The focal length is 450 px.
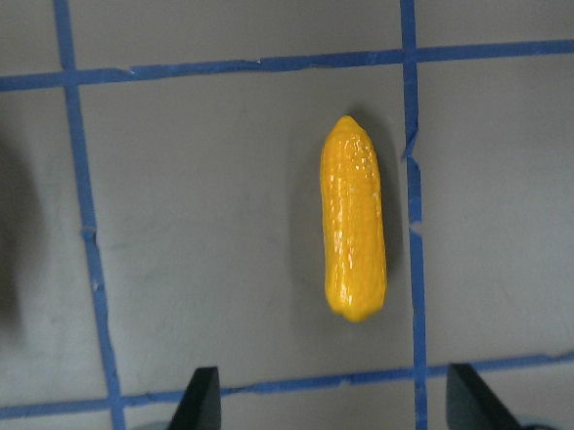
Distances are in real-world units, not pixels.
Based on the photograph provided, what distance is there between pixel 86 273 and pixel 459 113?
294 millimetres

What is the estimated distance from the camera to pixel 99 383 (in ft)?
1.14

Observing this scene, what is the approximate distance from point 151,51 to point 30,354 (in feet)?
0.78

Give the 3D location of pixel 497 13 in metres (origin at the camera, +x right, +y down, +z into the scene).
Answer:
(0.148, -0.142, 0.312)

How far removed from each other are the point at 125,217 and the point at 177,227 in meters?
0.04

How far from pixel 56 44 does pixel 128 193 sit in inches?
4.30

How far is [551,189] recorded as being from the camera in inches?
13.12

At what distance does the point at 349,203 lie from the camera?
30.5 cm

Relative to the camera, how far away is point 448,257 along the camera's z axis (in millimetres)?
340

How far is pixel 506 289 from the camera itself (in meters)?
0.34

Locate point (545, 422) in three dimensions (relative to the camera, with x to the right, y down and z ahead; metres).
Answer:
(0.213, 0.171, 0.364)

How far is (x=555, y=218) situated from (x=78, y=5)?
1.224 feet

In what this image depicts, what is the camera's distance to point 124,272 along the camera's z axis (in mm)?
334

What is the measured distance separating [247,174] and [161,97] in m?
0.08

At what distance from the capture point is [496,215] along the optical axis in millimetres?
336

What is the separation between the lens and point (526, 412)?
1.188 ft

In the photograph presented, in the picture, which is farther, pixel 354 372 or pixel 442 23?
pixel 354 372

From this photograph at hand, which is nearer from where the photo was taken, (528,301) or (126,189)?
(126,189)

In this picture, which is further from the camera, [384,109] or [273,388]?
[273,388]

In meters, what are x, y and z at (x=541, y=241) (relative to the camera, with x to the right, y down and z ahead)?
(0.195, 0.021, 0.339)

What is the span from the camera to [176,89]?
31.5 cm
